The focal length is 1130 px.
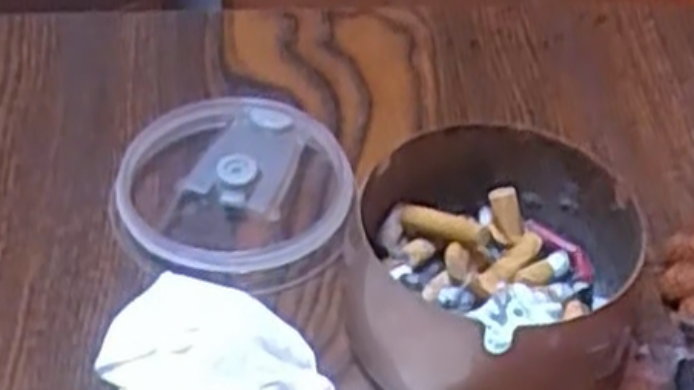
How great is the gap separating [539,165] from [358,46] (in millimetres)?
133

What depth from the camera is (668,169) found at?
16.76 inches

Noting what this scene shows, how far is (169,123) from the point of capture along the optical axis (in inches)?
15.87

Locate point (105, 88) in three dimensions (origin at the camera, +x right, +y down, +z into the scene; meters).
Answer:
(-0.097, -0.043, 0.448)

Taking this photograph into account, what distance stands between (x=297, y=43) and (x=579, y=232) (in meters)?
0.15

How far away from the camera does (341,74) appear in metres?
0.46

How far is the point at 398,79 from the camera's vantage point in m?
0.46

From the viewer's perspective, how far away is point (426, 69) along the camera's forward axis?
45.6 cm

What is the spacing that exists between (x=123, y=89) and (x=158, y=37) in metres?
0.03

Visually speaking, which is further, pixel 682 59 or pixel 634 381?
pixel 682 59

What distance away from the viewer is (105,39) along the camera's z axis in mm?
464

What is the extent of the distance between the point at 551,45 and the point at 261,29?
0.397 feet

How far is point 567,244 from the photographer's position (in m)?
0.38

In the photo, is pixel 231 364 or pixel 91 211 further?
pixel 91 211

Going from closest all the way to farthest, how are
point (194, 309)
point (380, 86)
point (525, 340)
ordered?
point (525, 340), point (194, 309), point (380, 86)

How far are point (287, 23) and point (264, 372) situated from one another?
0.630 ft

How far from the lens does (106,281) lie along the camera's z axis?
37.0cm

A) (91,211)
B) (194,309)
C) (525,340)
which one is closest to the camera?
(525,340)

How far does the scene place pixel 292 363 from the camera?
13.20 inches

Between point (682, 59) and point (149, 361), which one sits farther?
point (682, 59)

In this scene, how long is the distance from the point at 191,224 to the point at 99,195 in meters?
0.04

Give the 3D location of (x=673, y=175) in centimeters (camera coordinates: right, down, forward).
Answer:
(12.0, -0.7, 42.3)

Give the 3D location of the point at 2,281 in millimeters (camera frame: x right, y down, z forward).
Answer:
(-113, 28, 367)
